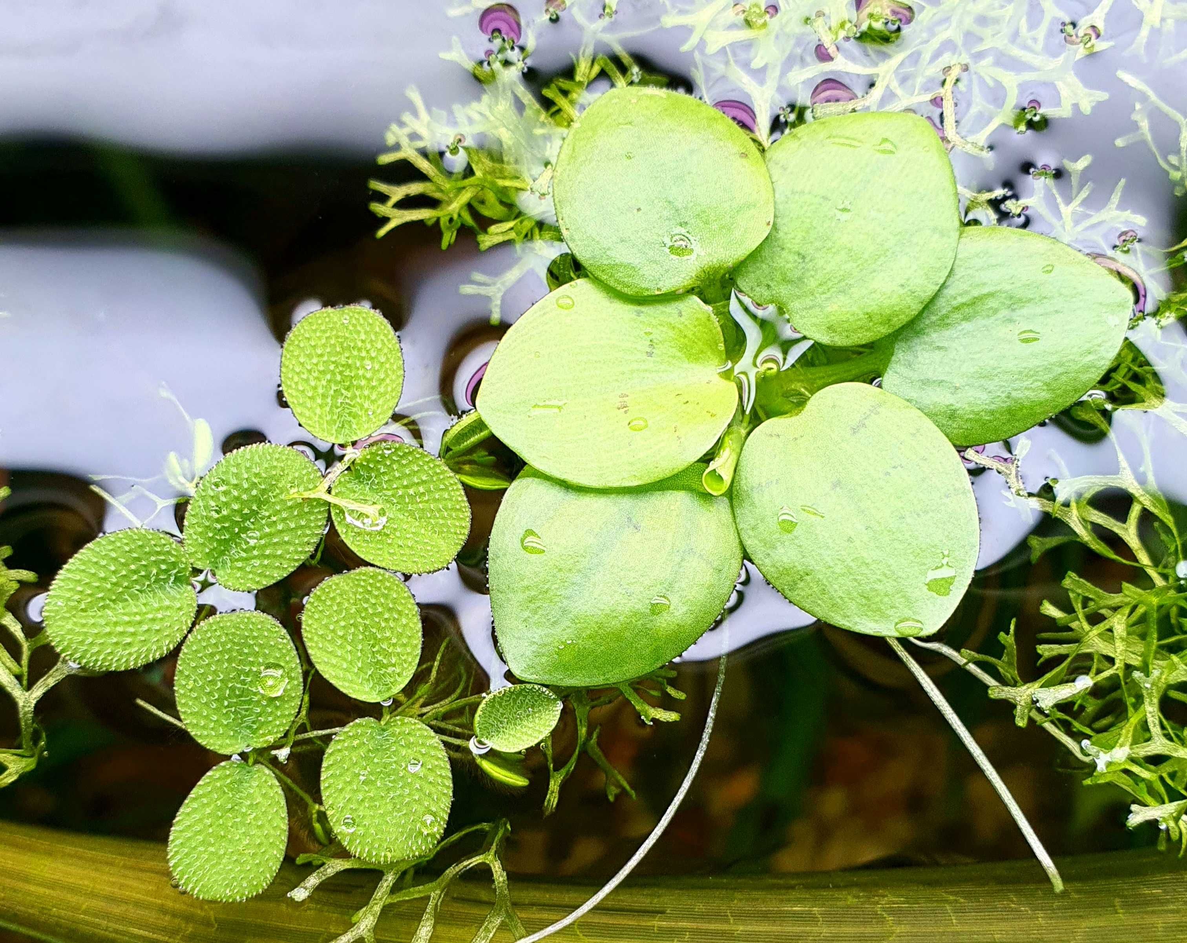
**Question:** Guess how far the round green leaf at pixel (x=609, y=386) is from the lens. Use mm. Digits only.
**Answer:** 79

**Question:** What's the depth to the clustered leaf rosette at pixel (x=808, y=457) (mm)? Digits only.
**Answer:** 79

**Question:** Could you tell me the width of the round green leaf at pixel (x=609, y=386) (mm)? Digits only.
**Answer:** 14

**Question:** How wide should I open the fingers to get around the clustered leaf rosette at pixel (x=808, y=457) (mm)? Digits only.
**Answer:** 46

